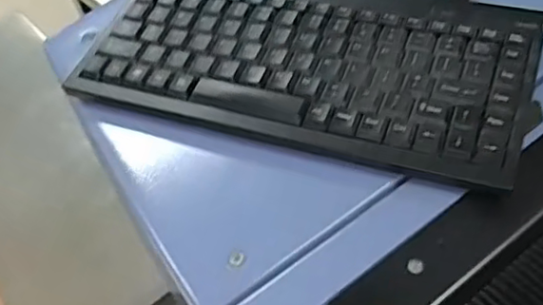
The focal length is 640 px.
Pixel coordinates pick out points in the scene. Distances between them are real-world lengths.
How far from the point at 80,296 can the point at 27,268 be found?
0.354ft

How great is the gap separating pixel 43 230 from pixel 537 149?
0.60 meters

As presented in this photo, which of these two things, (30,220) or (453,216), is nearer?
(453,216)

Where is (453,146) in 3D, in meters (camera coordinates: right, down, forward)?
(0.103, -0.003, 0.360)

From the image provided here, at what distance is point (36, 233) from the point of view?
788mm

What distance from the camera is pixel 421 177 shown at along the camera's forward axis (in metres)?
0.37

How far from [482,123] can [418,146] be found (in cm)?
4.0

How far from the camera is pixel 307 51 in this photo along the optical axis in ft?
1.38

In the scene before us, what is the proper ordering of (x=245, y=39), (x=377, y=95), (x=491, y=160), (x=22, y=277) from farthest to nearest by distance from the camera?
(x=22, y=277)
(x=245, y=39)
(x=377, y=95)
(x=491, y=160)

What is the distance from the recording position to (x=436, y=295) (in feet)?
1.07

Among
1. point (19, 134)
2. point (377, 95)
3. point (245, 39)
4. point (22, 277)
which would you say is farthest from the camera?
point (19, 134)

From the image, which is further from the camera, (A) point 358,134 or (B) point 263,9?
(B) point 263,9

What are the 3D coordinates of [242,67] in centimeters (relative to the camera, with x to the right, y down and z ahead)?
(-1.9, -5.6, 42.1)

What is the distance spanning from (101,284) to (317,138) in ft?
1.32

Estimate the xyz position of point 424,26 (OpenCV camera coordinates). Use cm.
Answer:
(10.1, -8.3, 41.9)

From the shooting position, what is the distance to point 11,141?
2.865 feet

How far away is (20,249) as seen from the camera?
79.1 cm

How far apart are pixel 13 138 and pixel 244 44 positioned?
55.1 cm

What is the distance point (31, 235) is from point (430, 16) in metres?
0.57

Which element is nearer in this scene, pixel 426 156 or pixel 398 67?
pixel 426 156

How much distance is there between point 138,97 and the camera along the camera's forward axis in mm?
425

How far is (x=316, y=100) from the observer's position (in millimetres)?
396

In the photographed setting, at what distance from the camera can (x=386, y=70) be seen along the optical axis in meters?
0.40
